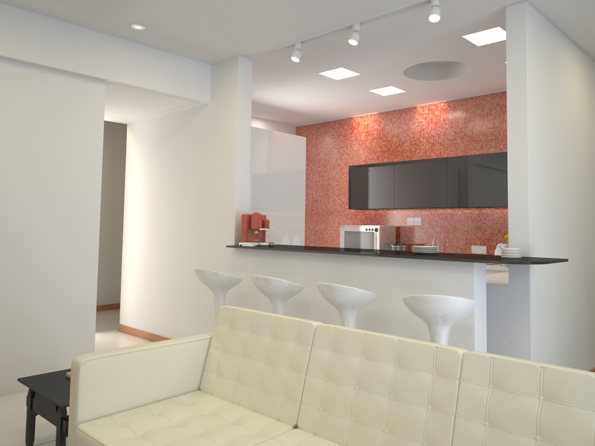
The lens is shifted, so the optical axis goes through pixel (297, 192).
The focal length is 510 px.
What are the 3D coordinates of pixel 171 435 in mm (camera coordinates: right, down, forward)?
(-580, 1118, 2370)

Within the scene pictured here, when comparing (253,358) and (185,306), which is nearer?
(253,358)

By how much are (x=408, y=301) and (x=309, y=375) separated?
0.97 metres

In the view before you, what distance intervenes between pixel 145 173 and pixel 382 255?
3.79m

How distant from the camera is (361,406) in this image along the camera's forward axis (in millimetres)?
2266

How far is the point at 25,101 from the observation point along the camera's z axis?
14.4 ft

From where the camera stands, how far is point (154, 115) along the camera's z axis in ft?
21.0

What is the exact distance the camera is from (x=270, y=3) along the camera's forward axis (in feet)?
13.6

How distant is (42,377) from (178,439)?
146 cm

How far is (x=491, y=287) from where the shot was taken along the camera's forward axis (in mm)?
4040

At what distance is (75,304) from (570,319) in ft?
14.4

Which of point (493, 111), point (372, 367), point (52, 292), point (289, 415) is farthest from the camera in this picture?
point (493, 111)

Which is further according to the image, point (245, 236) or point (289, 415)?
point (245, 236)

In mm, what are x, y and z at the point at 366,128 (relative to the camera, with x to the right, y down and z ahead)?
(1078, -1003, 8055)

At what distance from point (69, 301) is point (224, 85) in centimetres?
263

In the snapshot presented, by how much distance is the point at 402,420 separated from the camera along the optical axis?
6.95 ft

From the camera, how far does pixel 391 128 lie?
7.73m

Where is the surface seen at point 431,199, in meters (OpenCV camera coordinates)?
(1.77, 0.09, 6.81)

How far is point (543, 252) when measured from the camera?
407cm

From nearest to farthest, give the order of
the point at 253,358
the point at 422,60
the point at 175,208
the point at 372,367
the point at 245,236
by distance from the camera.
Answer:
the point at 372,367 → the point at 253,358 → the point at 245,236 → the point at 422,60 → the point at 175,208

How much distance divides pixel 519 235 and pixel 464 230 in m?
2.98

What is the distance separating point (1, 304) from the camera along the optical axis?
4196 mm
